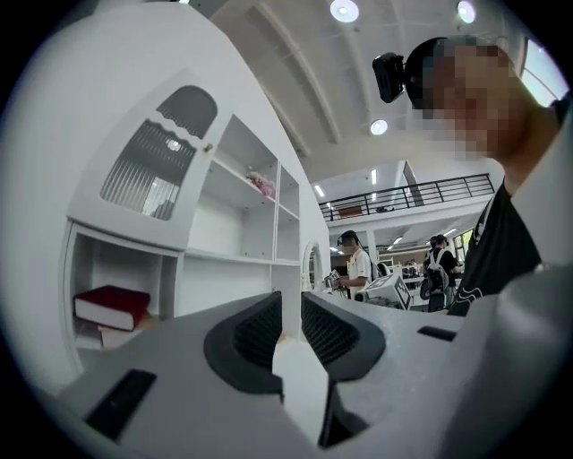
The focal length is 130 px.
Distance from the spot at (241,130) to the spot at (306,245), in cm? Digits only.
133.9
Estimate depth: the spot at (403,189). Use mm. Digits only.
3552
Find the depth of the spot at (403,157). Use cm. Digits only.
389.6
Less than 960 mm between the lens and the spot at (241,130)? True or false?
True
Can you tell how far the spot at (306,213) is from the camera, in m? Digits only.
1.773
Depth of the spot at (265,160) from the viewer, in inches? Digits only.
31.9
